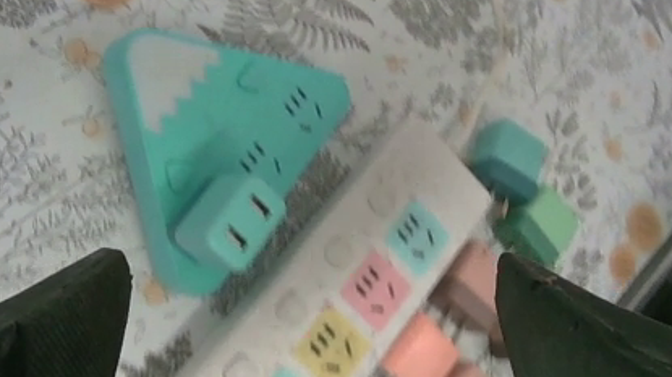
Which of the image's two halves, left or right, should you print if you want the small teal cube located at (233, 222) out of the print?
right

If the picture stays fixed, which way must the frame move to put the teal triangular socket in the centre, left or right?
left

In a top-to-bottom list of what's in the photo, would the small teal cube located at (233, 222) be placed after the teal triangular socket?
yes

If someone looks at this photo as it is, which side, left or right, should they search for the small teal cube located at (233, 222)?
left

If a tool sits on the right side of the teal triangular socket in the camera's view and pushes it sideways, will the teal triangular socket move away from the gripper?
yes

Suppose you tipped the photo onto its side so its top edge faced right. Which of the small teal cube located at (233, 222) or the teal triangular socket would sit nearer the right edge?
the teal triangular socket

